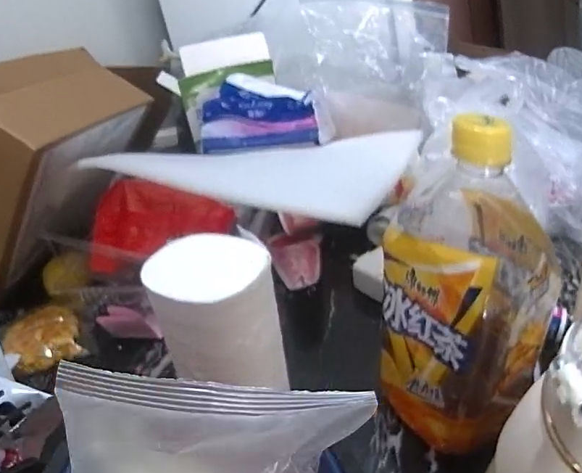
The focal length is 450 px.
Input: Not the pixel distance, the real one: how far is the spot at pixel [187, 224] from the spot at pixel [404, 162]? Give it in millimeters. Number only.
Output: 202
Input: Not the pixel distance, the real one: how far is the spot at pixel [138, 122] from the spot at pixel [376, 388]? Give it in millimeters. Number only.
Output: 406
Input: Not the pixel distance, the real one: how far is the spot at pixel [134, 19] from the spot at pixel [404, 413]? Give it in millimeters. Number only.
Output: 944
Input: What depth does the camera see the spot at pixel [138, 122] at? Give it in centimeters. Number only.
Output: 51.5
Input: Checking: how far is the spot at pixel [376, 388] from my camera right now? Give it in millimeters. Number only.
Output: 313
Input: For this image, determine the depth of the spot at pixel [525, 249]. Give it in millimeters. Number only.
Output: 193
